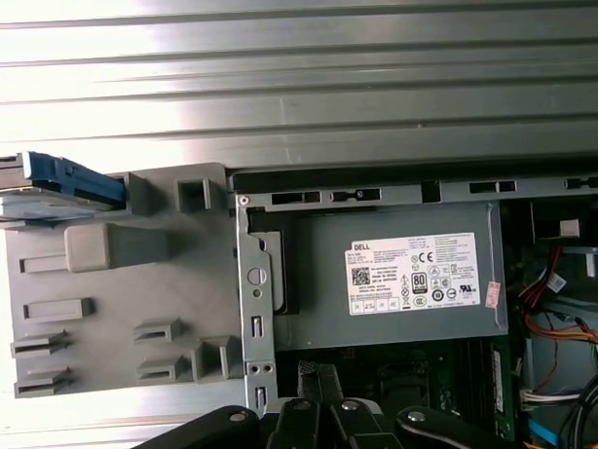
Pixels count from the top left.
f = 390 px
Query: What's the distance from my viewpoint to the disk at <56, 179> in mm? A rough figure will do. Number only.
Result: 233
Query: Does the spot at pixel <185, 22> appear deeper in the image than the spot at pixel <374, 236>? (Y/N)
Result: Y
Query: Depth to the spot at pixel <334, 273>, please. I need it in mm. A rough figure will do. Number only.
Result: 222
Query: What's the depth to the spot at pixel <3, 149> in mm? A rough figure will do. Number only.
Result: 375
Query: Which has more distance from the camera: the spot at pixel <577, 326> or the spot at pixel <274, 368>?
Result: spot at pixel <577, 326>
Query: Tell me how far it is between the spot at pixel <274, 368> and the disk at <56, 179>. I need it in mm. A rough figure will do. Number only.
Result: 173
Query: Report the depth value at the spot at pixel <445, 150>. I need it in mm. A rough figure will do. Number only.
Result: 386
